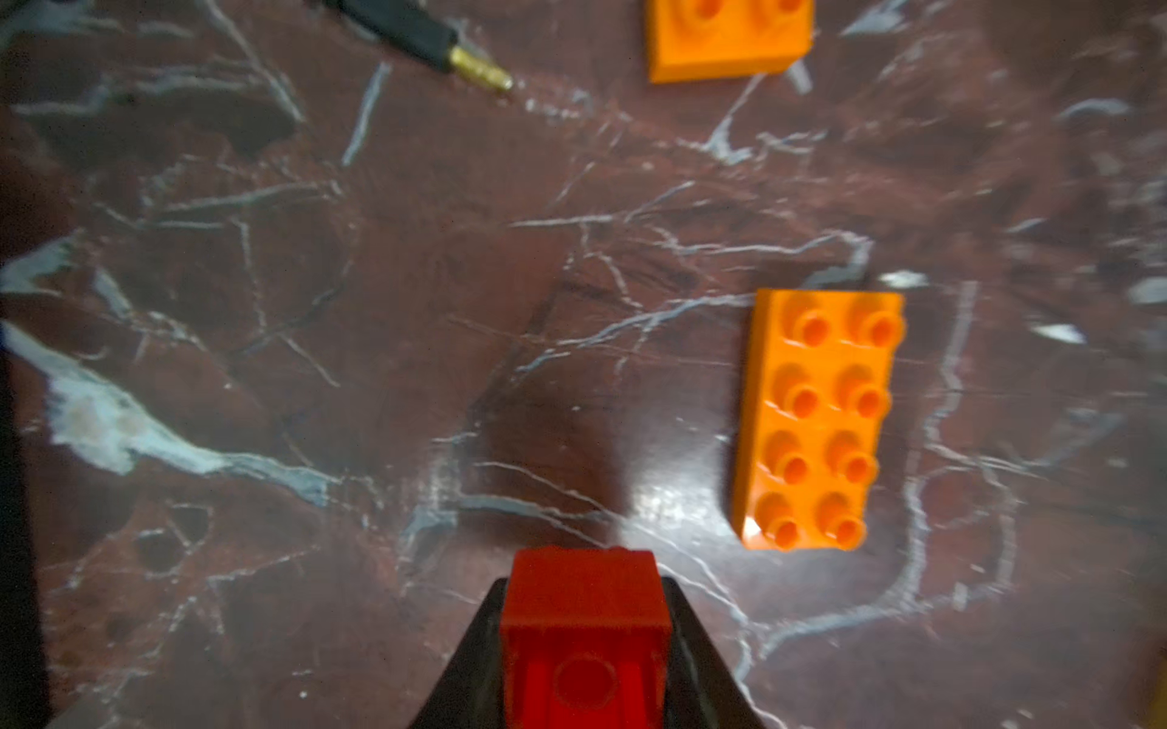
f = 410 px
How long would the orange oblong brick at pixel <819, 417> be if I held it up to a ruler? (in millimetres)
60 mm or so.
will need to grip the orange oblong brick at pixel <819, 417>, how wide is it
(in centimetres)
It measures about 3.5 cm.
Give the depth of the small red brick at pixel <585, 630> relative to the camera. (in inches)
Depth: 2.9 in.
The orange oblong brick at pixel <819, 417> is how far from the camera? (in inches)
The orange oblong brick at pixel <819, 417> sits about 4.0 in away.
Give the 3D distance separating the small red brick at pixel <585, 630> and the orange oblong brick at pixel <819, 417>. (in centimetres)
~7.2 cm
